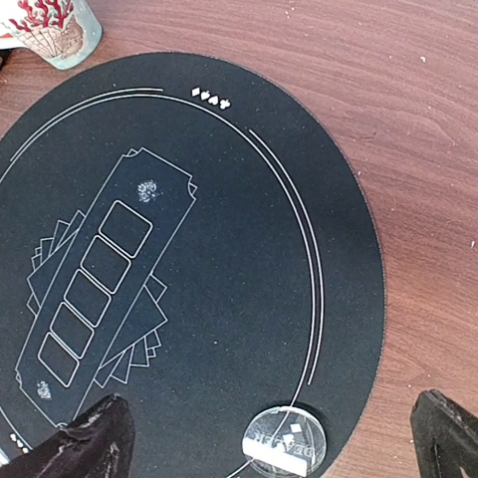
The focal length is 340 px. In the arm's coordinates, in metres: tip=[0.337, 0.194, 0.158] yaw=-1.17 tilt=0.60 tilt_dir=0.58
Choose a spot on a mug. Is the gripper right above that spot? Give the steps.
Mug: pixel (60, 30)
Spot straight below the gripper: (296, 348)
Gap right in the picture ≈ -0.222 m
Gap up in the picture ≈ 0.294 m
Picture right, in the arm's axes = (cos(yaw), sin(yaw)) = (cos(-1.17), sin(-1.17)) = (0.390, -0.921)
Picture up, in the arm's axes = (-sin(yaw), cos(yaw)) = (0.921, 0.390)
Move = gap right × picture right + gap up × picture up = -0.222 × (0.390, -0.921) + 0.294 × (0.921, 0.390) = (0.184, 0.319) m
New position = tip + move = (0.337, 0.194) + (0.184, 0.319) = (0.521, 0.513) m
Distance to move = √(0.184² + 0.319²) = 0.368 m
Lined up (within 0.02 m)? 0.368 ≥ 0.02, so no
